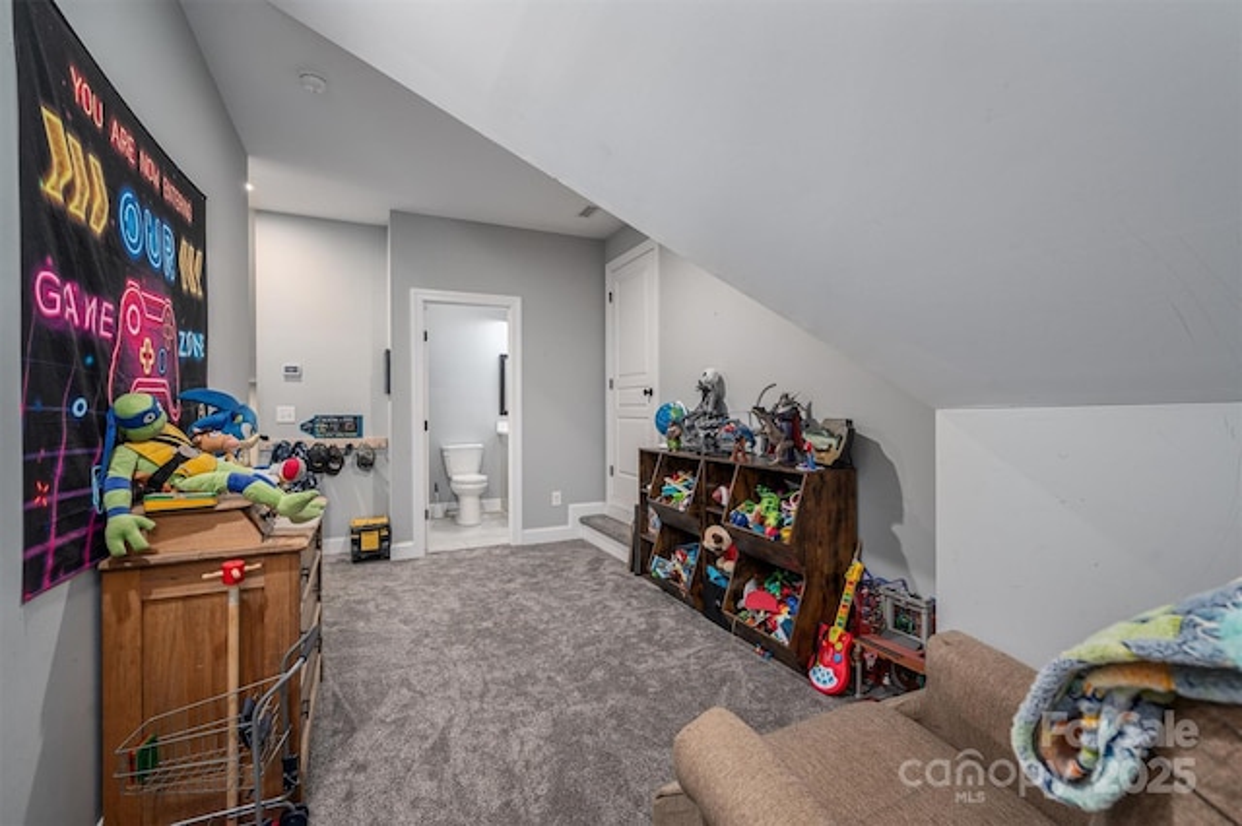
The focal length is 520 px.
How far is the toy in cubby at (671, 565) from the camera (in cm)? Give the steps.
Opposite edges: (649, 568), (696, 567)
Actual span ~ 30.2 cm
Span in pixels = sqrt((696 - 649)**2 + (568 - 567)**2) = 47 px
Distance from the camera = focal length * actual span / span in pixels = 520 * 30.2 / 47 = 334.1 cm
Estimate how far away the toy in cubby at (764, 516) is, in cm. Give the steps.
Opposite edges: (729, 513), (793, 527)
Actual span ~ 32.9 cm
Span in pixels = sqrt((793 - 729)**2 + (527 - 513)**2) = 66 px
Distance from the camera = focal length * actual span / span in pixels = 520 * 32.9 / 66 = 259.2 cm
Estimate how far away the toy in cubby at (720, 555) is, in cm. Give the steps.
Opposite edges: (716, 524), (725, 589)
Actual span ~ 36.6 cm
Span in pixels = sqrt((725 - 716)**2 + (589 - 524)**2) = 66 px
Distance from the camera = focal length * actual span / span in pixels = 520 * 36.6 / 66 = 288.4 cm
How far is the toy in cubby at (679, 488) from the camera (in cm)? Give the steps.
Opposite edges: (683, 470), (672, 507)
Actual span ~ 25.1 cm
Span in pixels = sqrt((683 - 672)**2 + (507 - 470)**2) = 39 px
Distance from the camera = focal length * actual span / span in pixels = 520 * 25.1 / 39 = 334.7 cm
